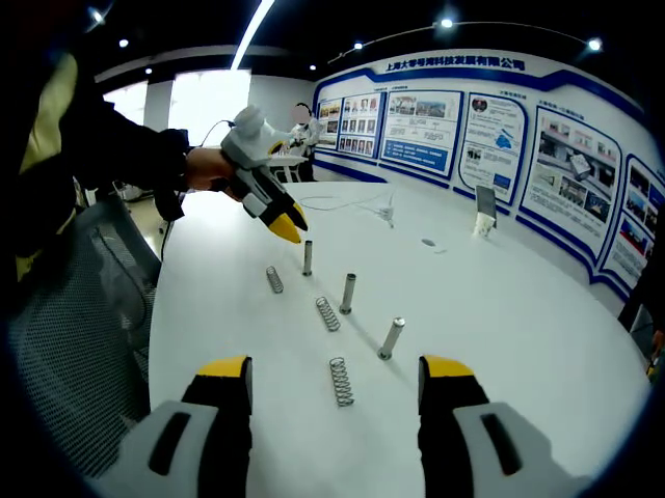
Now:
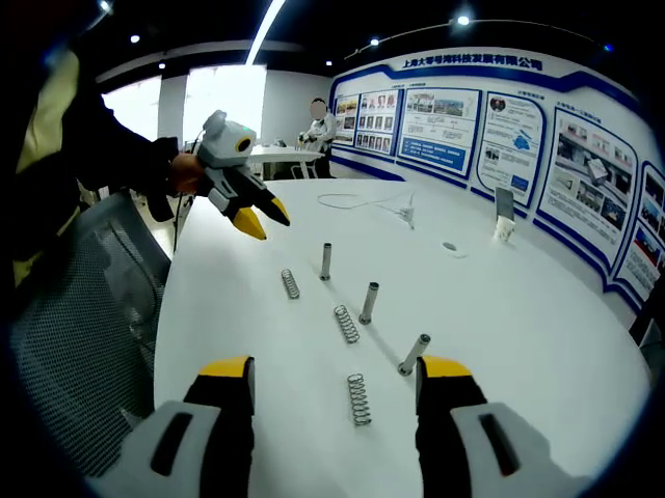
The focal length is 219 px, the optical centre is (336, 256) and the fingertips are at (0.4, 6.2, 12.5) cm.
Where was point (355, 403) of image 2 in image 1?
[338, 384]
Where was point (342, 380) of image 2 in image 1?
[324, 364]
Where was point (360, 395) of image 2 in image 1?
[342, 377]
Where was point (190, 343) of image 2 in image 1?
[182, 341]
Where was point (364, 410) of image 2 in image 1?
[346, 391]
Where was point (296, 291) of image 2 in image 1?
[280, 286]
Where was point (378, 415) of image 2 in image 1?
[360, 396]
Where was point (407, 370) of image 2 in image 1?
[387, 355]
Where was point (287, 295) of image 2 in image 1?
[272, 290]
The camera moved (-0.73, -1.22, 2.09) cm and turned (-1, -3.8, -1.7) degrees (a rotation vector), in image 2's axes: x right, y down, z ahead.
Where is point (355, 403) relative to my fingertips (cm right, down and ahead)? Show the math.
In image 1: (338, 384)
Lens distortion: too large to triangulate
Estimated depth ≈ 16.5 cm
Right of the camera ≈ 1.8 cm
Down from the camera ≈ 13.2 cm
Offset = (right, down, depth) - fingertips = (1.8, 13.2, 16.5) - (0.4, 6.2, 12.5) = (1.4, 7.0, 4.0) cm
Is that point where the fingertips would close? no
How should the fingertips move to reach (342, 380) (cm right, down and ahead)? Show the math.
In image 1: (324, 364)
Lens distortion: too large to triangulate
Estimated depth ≈ 19.1 cm
Right of the camera ≈ 0.6 cm
Down from the camera ≈ 12.2 cm
Offset = (right, down, depth) - fingertips = (0.6, 12.2, 19.1) - (0.4, 6.2, 12.5) = (0.2, 6.0, 6.6) cm
Is that point where the fingertips would close? no
